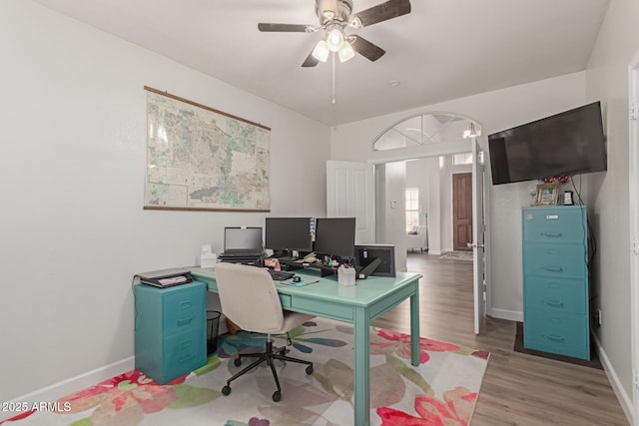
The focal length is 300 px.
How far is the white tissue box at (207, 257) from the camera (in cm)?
290.6
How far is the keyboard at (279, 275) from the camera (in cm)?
231.4
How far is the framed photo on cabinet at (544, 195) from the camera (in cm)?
301.8
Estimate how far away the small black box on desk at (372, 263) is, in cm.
244.1
